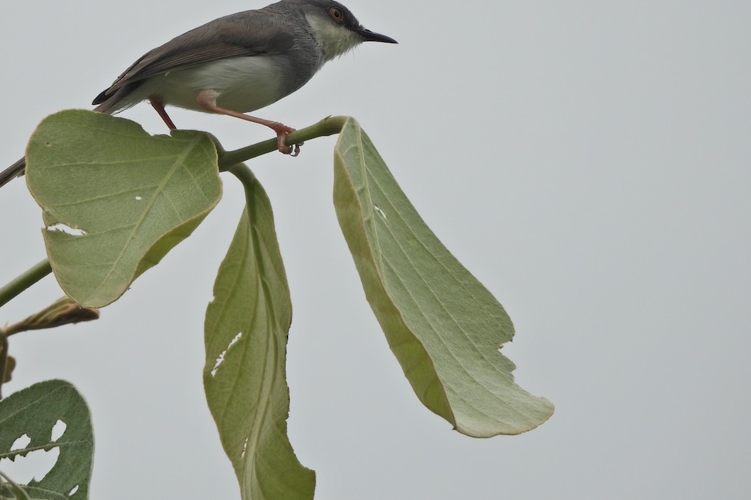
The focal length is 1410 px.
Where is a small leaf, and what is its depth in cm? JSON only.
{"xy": [427, 302], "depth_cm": 37.9}
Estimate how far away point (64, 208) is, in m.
0.380
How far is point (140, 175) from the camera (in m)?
0.393
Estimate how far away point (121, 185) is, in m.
0.389
